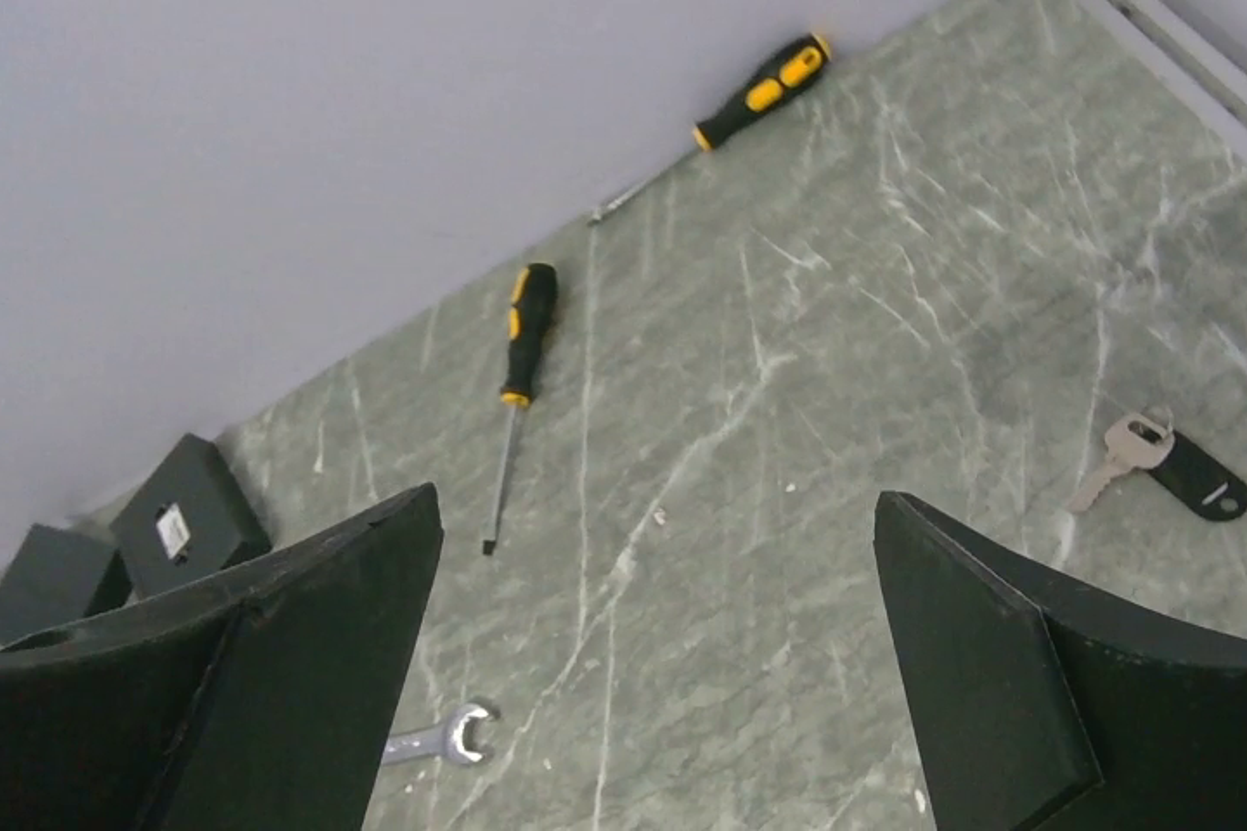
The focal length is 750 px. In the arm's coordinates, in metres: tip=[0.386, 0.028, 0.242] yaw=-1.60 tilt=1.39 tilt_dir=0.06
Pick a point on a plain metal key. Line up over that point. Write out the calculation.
Plain metal key: pixel (1140, 440)
Where the gripper would land: (915, 675)
Offset right in the picture ≈ 0.110 m
Offset up in the picture ≈ 0.089 m
Picture right, in the arm's axes = (cos(yaw), sin(yaw)) = (cos(-1.60), sin(-1.60)) = (-0.029, -1.000)
Picture up, in the arm's axes = (-sin(yaw), cos(yaw)) = (1.000, -0.029)
Move = offset right · picture right + offset up · picture up = 0.110 · (-0.029, -1.000) + 0.089 · (1.000, -0.029) = (0.086, -0.113) m
Target = tip + move = (0.386, 0.028) + (0.086, -0.113) = (0.472, -0.085) m
Length of the move = √(0.086² + (-0.113)²) = 0.142 m
Lined up to begin with (within 0.02 m)? 0.142 ≥ 0.02, so no
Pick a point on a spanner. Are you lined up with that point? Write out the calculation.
Spanner: pixel (445, 740)
Where the gripper would land: (915, 675)
Offset right in the picture ≈ -0.261 m
Offset up in the picture ≈ -0.017 m
Picture right, in the arm's axes = (cos(yaw), sin(yaw)) = (cos(-1.60), sin(-1.60)) = (-0.029, -1.000)
Picture up, in the arm's axes = (-sin(yaw), cos(yaw)) = (1.000, -0.029)
Move = offset right · picture right + offset up · picture up = -0.261 · (-0.029, -1.000) + (-0.017) · (1.000, -0.029) = (-0.009, 0.261) m
Target = tip + move = (0.386, 0.028) + (-0.009, 0.261) = (0.377, 0.289) m
Length of the move = √((-0.009)² + 0.261²) = 0.261 m
Lined up (within 0.02 m)? 0.261 ≥ 0.02, so no
